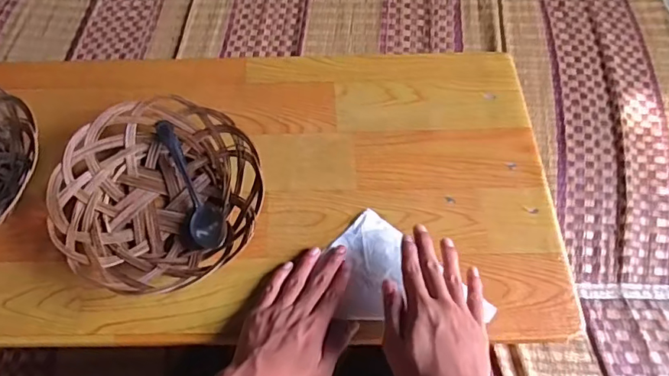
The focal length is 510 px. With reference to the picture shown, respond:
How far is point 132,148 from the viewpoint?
61.1 centimetres

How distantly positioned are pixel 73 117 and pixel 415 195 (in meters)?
0.462

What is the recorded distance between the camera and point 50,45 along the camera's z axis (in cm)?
109.0

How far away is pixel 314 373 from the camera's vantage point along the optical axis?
491 mm

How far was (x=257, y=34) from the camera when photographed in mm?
1137

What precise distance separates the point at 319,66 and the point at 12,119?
0.410 metres

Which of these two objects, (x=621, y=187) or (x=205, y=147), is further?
(x=621, y=187)

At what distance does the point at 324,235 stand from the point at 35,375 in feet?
1.839

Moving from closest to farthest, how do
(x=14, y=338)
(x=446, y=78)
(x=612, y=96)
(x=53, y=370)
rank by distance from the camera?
(x=14, y=338) → (x=446, y=78) → (x=53, y=370) → (x=612, y=96)

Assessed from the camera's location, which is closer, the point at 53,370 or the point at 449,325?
the point at 449,325

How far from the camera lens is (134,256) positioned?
1.802ft

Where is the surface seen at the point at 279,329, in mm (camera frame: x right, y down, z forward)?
(-55, 140, 505)

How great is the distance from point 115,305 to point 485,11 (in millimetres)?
1014

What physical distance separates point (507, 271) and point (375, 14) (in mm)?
773

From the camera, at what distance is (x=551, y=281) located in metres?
0.583

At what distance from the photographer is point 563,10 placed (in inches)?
46.90

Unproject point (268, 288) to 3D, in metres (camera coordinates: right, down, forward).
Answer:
(-0.072, 0.108, 0.547)

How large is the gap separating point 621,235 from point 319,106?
1.986ft

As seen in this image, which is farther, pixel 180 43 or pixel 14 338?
pixel 180 43

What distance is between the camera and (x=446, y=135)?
66.4 centimetres

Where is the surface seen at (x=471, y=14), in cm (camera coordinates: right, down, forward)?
(30.4, -39.1, 117.9)

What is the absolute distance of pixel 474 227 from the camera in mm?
607

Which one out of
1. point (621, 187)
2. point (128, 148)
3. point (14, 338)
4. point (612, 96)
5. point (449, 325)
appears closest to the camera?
point (449, 325)
